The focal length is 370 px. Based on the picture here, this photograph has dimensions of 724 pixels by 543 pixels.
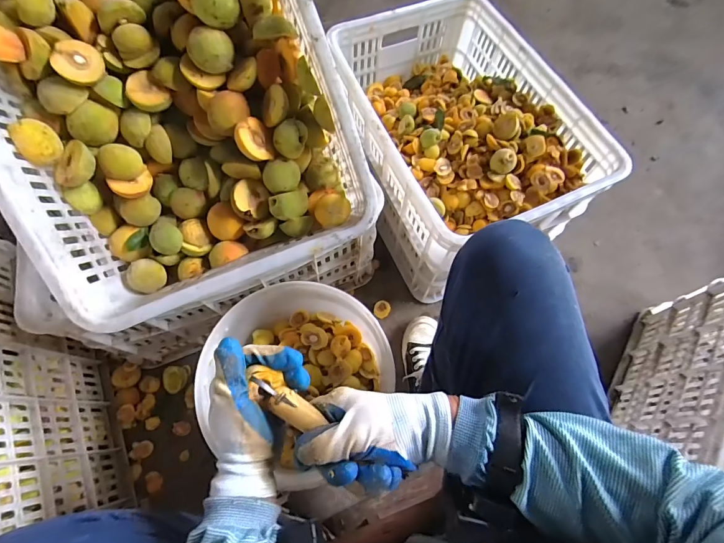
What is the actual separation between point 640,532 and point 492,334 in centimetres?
16.8

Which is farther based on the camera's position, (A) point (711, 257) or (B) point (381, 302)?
(A) point (711, 257)

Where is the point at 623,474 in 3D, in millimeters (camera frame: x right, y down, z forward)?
(191, 149, 274)

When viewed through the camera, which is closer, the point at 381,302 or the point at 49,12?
the point at 49,12

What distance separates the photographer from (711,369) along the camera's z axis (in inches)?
21.05

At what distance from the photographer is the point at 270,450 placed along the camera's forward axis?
34.7 centimetres

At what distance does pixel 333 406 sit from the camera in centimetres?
33.7

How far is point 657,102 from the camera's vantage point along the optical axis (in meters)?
1.03

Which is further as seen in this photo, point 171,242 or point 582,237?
point 582,237

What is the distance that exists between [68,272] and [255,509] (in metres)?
0.32

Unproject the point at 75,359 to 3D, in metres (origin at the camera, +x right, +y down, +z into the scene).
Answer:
(-0.518, 0.159, 0.671)

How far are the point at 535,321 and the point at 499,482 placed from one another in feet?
0.46

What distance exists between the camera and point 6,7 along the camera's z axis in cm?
38.9

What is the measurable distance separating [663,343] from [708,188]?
1.720 feet

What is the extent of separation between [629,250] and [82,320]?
3.435 feet

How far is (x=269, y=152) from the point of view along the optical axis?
462 mm

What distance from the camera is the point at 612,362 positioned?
0.79 metres

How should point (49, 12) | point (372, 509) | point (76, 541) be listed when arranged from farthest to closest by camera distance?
point (372, 509), point (49, 12), point (76, 541)

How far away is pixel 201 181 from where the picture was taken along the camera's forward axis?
0.50 m

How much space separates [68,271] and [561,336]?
1.686ft

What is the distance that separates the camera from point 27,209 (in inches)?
15.02

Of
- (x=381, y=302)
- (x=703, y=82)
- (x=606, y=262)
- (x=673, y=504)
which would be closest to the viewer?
(x=673, y=504)

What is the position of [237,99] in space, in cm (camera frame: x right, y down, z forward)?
(-15.1, -20.8, 44.2)
